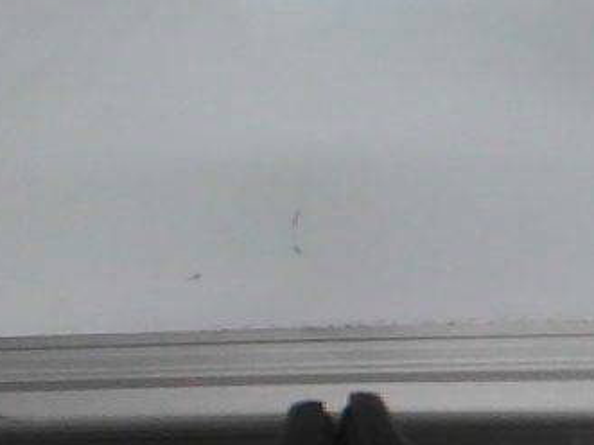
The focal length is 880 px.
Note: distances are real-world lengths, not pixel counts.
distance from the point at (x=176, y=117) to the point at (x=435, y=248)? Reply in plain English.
The segment joining the point at (x=176, y=117) and the point at (x=435, y=248) has a length of 6.4 cm.
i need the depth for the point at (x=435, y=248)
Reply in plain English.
From the lens, the point at (x=435, y=248) is about 18.2 cm away.
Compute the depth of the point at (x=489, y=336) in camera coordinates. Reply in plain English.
Relative to the camera, the point at (x=489, y=336) sits at a depth of 17.6 cm.
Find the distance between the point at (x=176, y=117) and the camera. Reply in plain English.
From the viewpoint of this photo, the point at (x=176, y=117) is 19.6 cm away.
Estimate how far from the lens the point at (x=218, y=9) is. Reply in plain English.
The camera is separated from the point at (x=218, y=9) by 19.9 cm.
